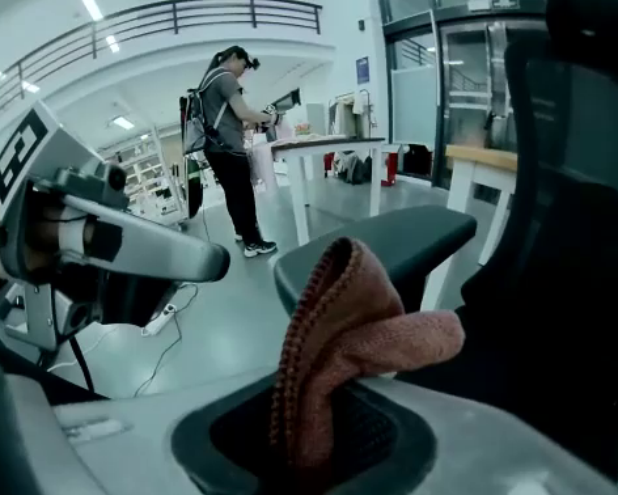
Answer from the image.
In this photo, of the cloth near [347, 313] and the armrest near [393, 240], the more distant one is the armrest.
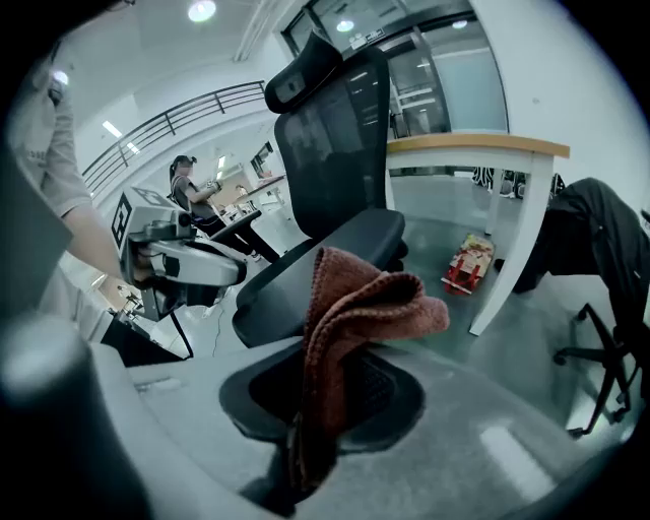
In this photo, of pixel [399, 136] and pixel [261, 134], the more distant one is pixel [261, 134].
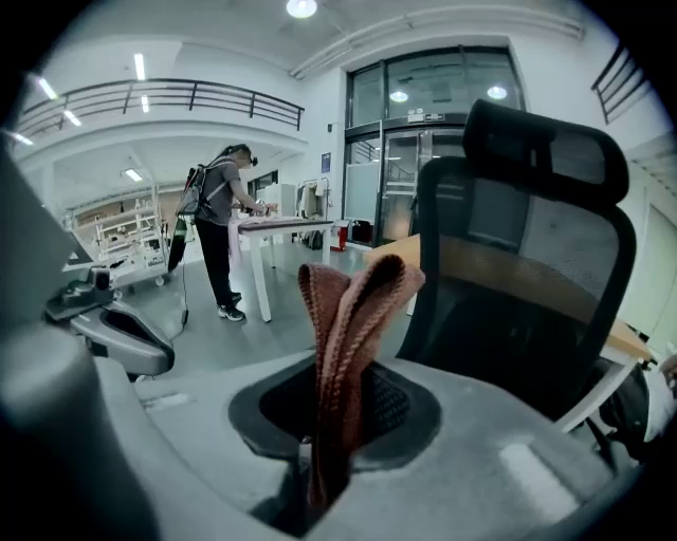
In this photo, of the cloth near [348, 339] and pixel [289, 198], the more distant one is pixel [289, 198].
